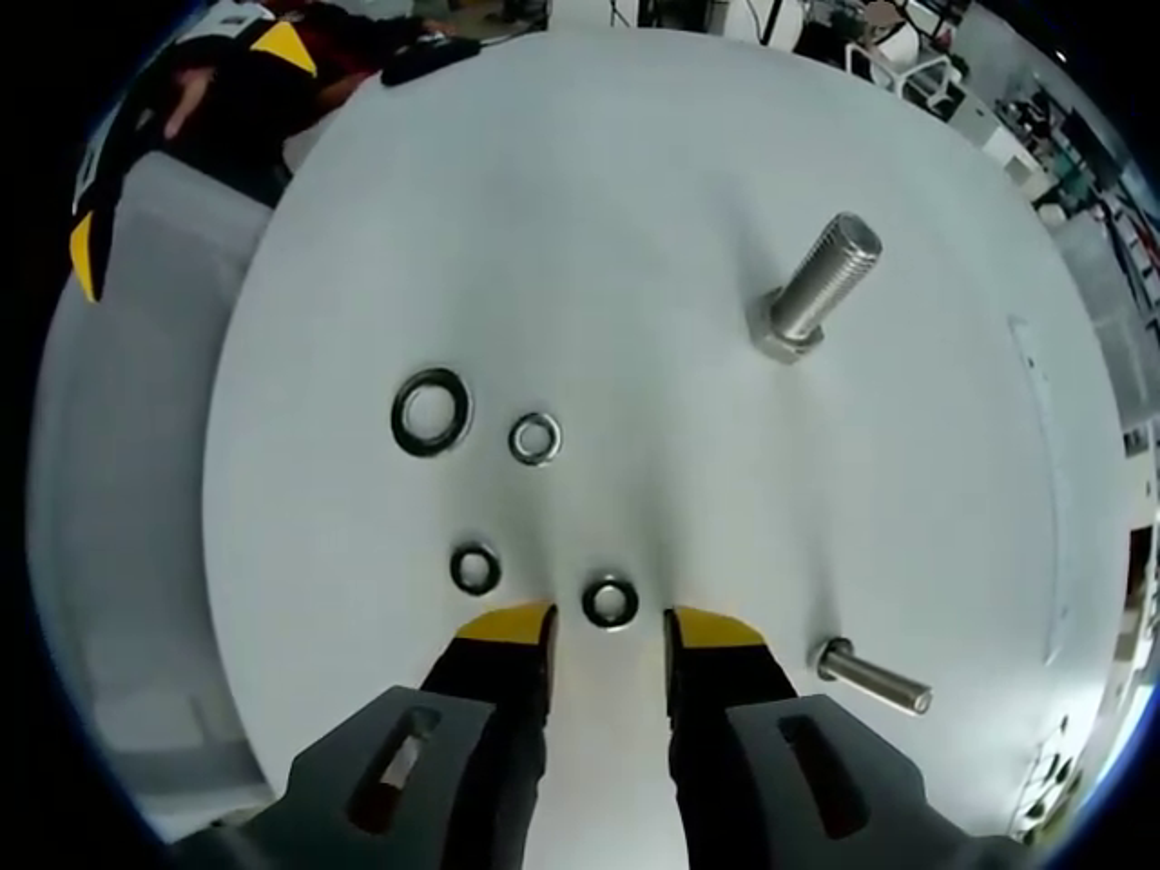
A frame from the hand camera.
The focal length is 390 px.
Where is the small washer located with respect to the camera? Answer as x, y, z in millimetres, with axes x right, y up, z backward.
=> (6, -53, -122)
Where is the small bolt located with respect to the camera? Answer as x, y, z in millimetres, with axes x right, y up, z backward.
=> (90, -75, -81)
